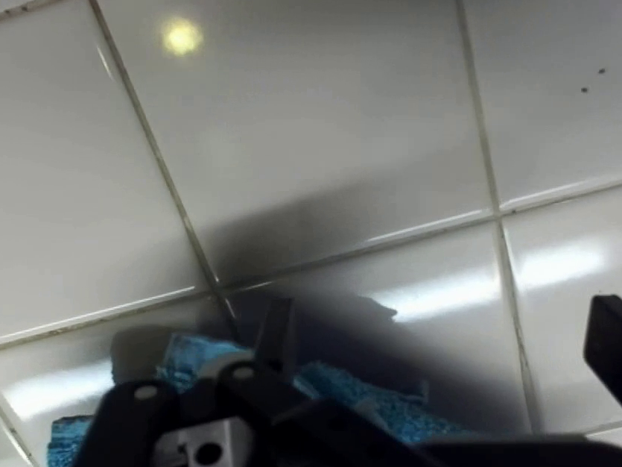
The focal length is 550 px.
Tell me the distance from the viewpoint to the surface at (239, 5). In inches, please. Answer in JSON.
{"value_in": 6.9}

How far away from the viewer does the surface at (524, 233) sit, in inches? Answer in JSON.
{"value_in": 7.9}

Tell me the distance between the camera and the surface at (58, 242). In inches, please. Answer in JSON.
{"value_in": 8.4}

Distance of the surface at (427, 324) from the lens, in inches? Answer in JSON.
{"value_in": 8.6}

How far is the surface at (427, 324) away from the surface at (33, 377), in inches? Answer in JSON.
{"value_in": 6.6}

